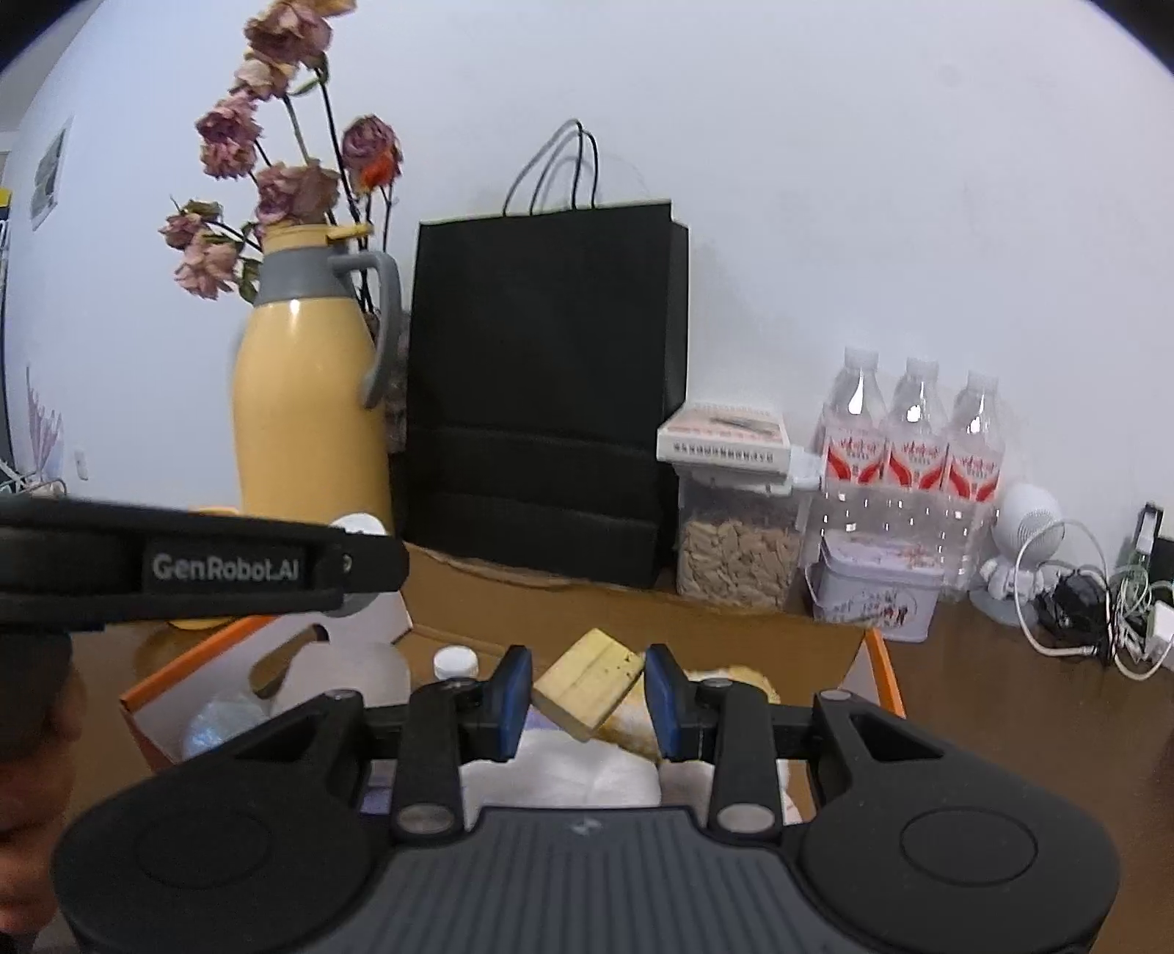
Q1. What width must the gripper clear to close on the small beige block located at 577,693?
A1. 2.0 centimeters.

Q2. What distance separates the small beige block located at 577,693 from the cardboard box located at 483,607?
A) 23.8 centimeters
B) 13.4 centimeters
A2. A

